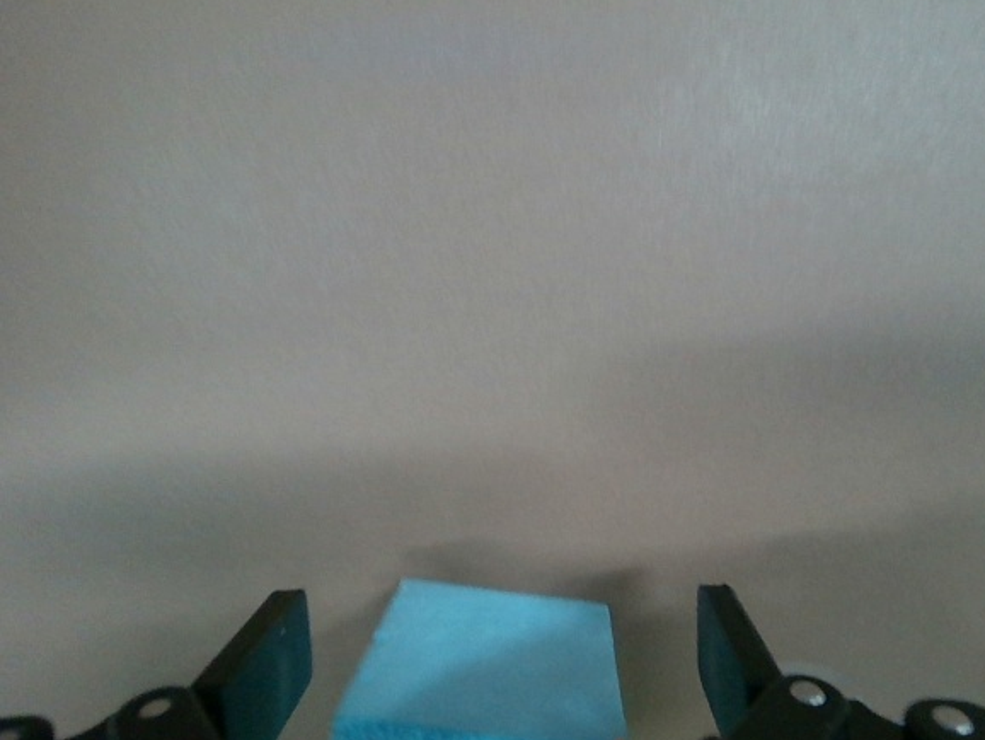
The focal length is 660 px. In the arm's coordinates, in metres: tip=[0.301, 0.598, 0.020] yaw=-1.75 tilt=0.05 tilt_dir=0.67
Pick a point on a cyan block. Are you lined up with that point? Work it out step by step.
Cyan block: pixel (474, 674)
Spot straight below the gripper: (513, 560)
Error right in the picture ~ -0.006 m
Error up in the picture ~ -0.013 m
Picture right, in the arm's axes = (cos(yaw), sin(yaw)) = (cos(-1.75), sin(-1.75)) = (-0.178, -0.984)
Picture up, in the arm's axes = (-sin(yaw), cos(yaw)) = (0.984, -0.178)
Move = error right * picture right + error up * picture up = -0.006 * (-0.178, -0.984) + (-0.013) * (0.984, -0.178) = (-0.012, 0.008) m
New position = tip + move = (0.301, 0.598) + (-0.012, 0.008) = (0.289, 0.606) m
Length of the move = sqrt((-0.012)**2 + 0.008**2) = 0.014 m
Lined up (within 0.02 m)? 0.014 < 0.02, so yes
